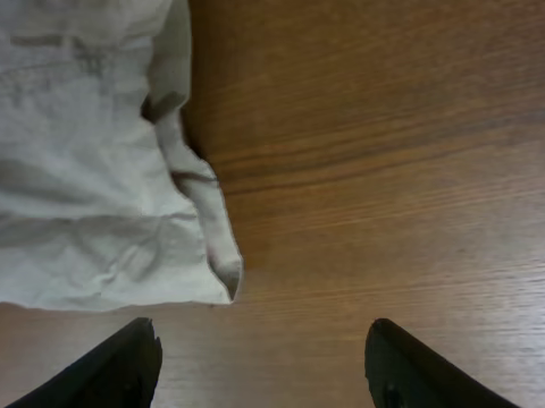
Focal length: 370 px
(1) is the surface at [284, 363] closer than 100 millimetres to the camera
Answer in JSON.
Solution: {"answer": false}
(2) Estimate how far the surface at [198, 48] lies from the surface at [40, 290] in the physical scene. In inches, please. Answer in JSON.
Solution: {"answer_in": 8.1}
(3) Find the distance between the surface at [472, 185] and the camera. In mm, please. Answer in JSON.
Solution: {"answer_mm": 203}
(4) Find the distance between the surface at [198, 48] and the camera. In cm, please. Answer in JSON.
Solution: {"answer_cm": 22.4}
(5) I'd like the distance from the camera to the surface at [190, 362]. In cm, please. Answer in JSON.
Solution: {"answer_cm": 27.8}
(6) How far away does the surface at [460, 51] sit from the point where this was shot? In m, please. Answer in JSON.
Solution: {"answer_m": 0.190}
